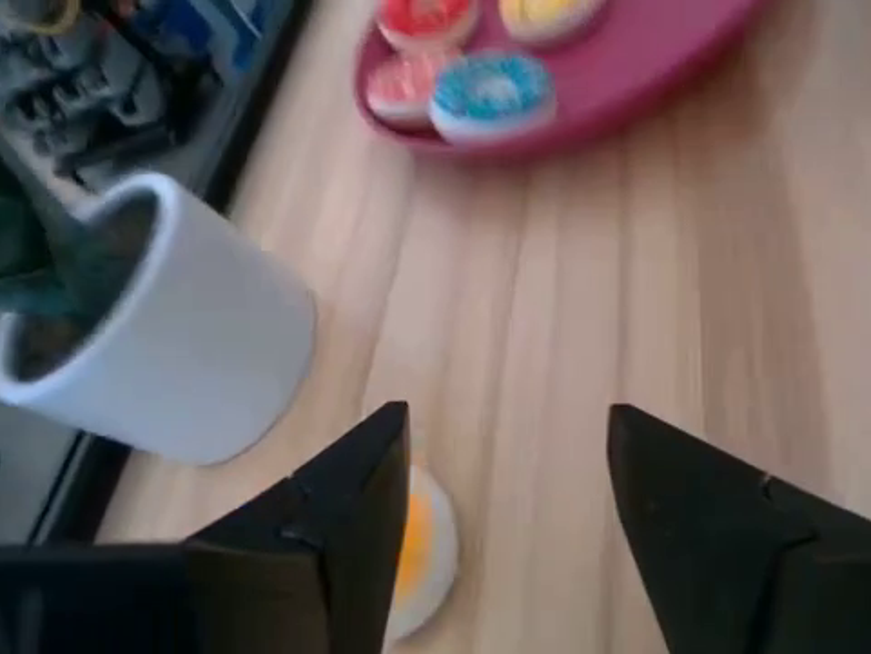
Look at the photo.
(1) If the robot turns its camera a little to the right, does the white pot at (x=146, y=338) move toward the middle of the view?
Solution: no
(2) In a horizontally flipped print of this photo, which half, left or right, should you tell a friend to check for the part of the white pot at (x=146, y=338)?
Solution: right
